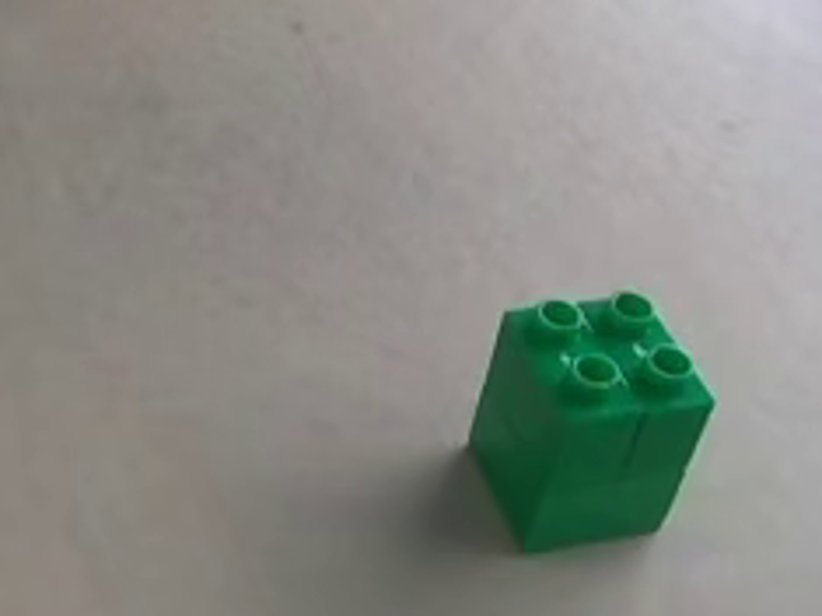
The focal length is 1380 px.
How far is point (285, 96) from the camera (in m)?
0.361
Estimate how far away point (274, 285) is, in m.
0.309
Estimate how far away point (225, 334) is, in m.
0.296
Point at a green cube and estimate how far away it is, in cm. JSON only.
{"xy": [592, 418], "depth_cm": 24.0}
